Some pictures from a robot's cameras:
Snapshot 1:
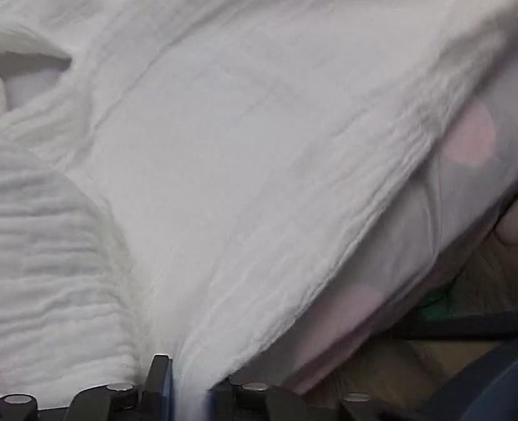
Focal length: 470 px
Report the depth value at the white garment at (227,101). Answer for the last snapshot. 26.4 cm.
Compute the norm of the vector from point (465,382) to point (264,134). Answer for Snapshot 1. 22.7 cm.
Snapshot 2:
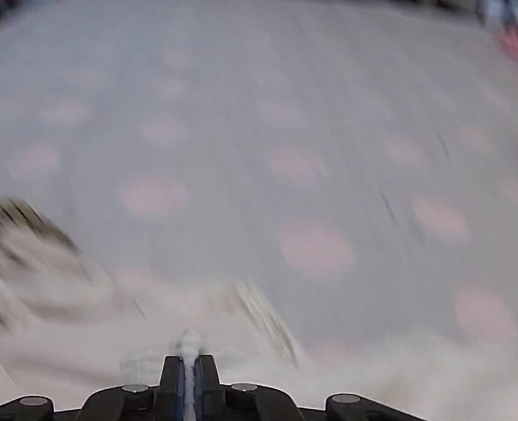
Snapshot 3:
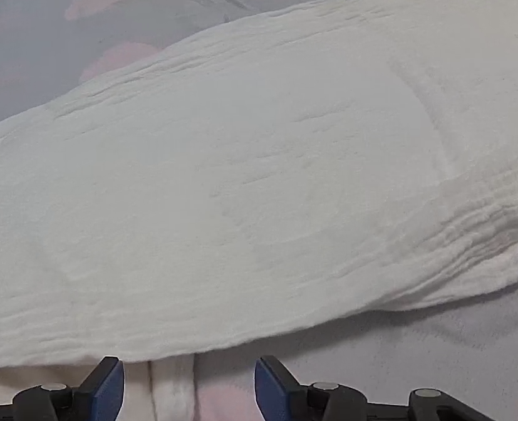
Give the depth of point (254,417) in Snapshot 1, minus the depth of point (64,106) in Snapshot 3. -22.9 cm.
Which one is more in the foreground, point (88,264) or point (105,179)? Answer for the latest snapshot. Point (88,264).
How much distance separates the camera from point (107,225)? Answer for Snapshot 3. 25.4 cm.
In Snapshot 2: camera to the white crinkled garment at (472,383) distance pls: 32.2 cm.
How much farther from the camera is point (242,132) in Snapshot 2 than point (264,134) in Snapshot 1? 37.8 cm.
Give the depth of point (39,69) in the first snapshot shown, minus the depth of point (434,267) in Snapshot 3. 4.3 cm.
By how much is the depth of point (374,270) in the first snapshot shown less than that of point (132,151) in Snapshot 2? 31.9 cm.
